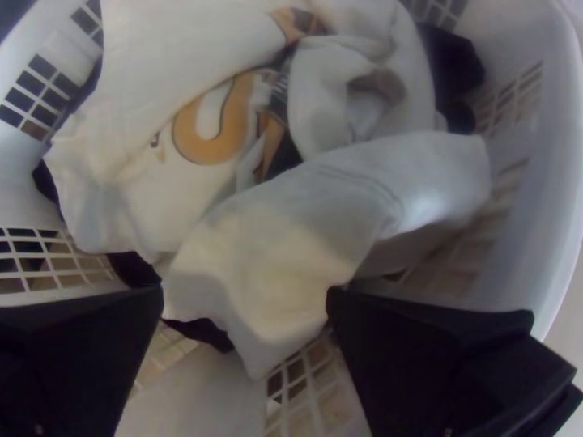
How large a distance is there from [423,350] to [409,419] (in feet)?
0.070

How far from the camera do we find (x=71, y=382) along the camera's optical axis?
0.134 feet

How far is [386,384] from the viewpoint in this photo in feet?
0.225

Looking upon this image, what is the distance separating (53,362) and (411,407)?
0.284ft

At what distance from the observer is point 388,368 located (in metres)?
0.070

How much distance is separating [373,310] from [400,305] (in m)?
0.011

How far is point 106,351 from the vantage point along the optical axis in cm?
5.7

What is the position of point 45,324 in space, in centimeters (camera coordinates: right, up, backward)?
(-4.9, -2.2, -3.7)

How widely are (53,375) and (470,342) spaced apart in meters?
0.088

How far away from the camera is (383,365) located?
72 millimetres

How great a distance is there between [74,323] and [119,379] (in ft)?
0.095

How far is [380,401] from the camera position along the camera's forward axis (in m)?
0.069

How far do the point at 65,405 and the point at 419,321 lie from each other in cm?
8.6

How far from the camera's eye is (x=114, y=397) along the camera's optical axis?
57 millimetres

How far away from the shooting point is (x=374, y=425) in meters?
0.070

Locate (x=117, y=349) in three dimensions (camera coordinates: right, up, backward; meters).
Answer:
(-0.049, -0.038, -0.063)

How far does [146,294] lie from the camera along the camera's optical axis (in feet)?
0.287

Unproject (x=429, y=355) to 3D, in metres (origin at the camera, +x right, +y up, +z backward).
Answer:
(0.034, -0.032, -0.055)
